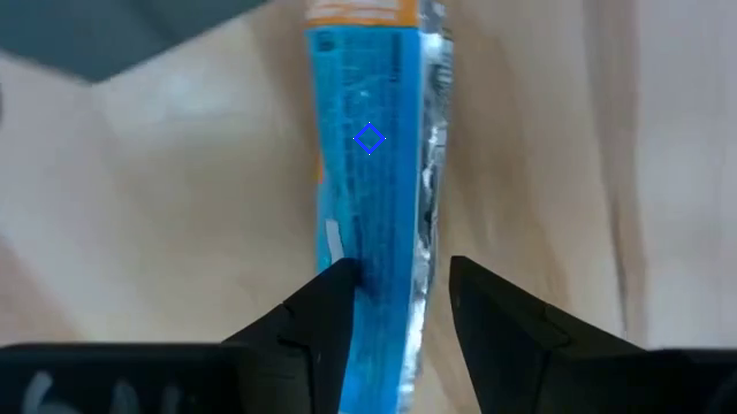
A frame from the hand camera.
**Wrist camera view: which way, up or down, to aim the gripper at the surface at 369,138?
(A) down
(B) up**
B

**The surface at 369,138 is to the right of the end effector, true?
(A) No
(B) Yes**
A

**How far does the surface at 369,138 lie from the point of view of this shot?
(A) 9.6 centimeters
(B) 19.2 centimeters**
A

